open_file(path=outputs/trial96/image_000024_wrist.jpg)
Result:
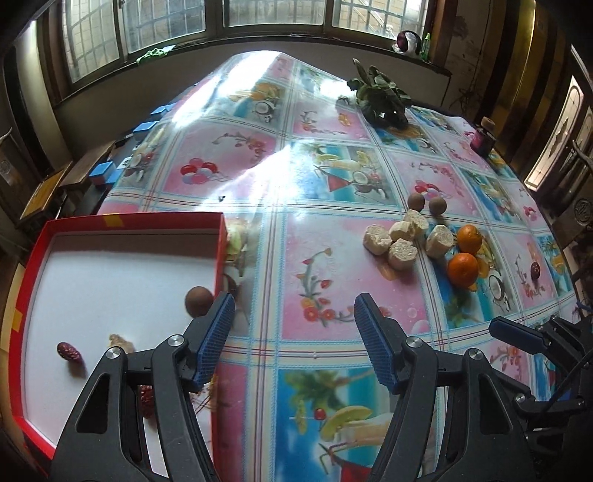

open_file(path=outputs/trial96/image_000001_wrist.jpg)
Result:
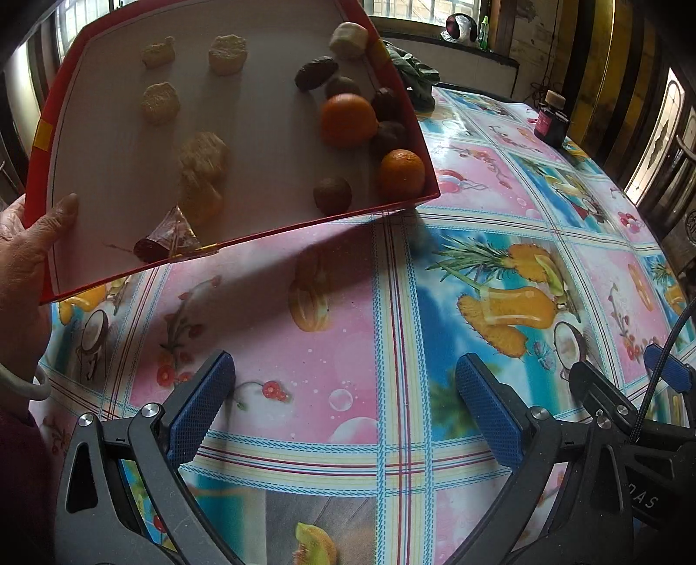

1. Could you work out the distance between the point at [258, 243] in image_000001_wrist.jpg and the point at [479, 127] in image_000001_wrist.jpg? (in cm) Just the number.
33.1
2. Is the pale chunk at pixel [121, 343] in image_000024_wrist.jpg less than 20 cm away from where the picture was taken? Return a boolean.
True
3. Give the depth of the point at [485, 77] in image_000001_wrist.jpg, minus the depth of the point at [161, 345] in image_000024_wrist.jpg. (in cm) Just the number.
79.9
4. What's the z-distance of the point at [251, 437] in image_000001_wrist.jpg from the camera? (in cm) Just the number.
9.4
